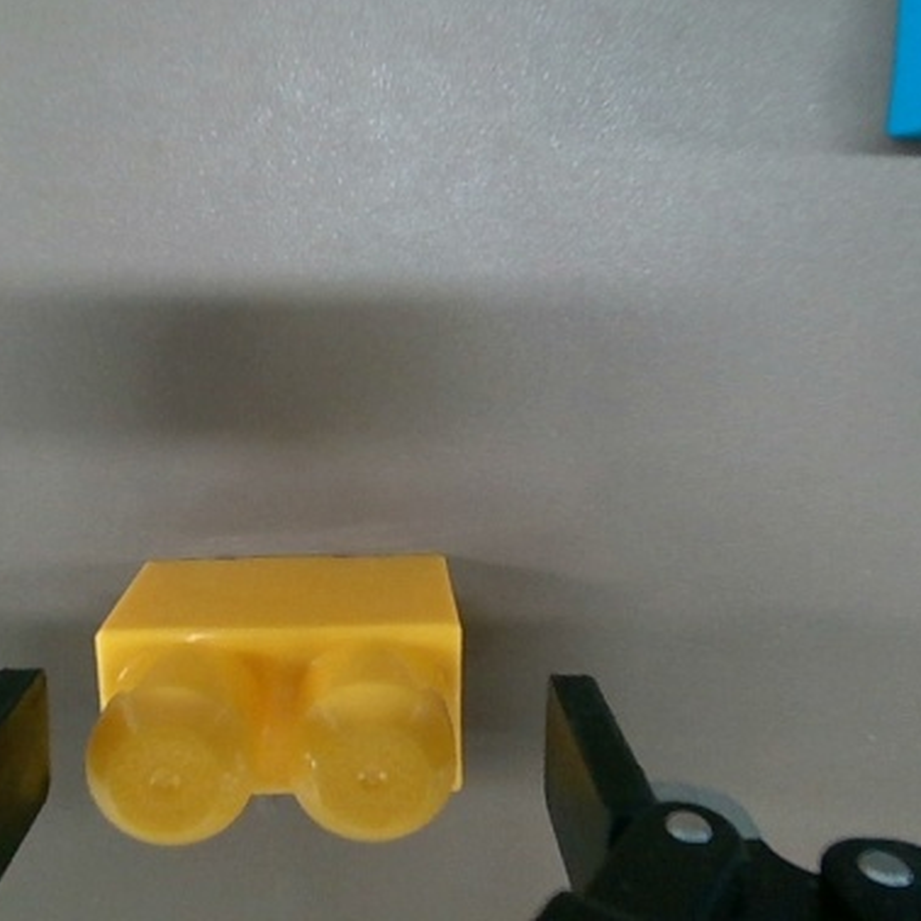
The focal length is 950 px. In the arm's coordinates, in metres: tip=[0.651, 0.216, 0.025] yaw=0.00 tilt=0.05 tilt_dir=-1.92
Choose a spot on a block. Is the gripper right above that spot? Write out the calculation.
Block: at (283, 676)
Going straight down, the gripper lands at: (299, 703)
Error right in the picture ≈ -0.001 m
Error up in the picture ≈ 0.008 m
Picture right, in the arm's axes = (cos(yaw), sin(yaw)) = (cos(0.00), sin(0.00)) = (1.000, 0.000)
Picture up, in the arm's axes = (-sin(yaw), cos(yaw)) = (0.000, 1.000)
Move = error right × picture right + error up × picture up = -0.001 × (1.000, 0.000) + 0.008 × (0.000, 1.000) = (-0.001, 0.008) m
New position = tip + move = (0.651, 0.216) + (-0.001, 0.008) = (0.650, 0.224) m
Length of the move = √((-0.001)² + 0.008²) = 0.008 m
Lined up (within 0.02 m)? 0.008 < 0.02, so yes
